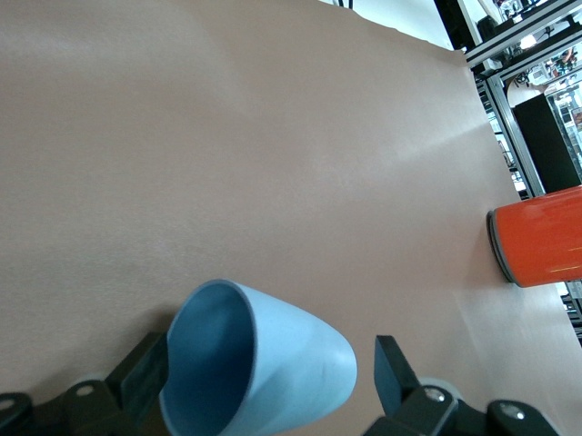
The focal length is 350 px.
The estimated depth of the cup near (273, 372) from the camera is 5.7in.
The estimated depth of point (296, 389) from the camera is 6.1in.
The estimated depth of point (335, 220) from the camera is 13.9in.
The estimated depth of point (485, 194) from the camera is 30.9in.
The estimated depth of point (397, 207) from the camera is 18.2in.
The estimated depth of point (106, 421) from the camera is 3.5in.
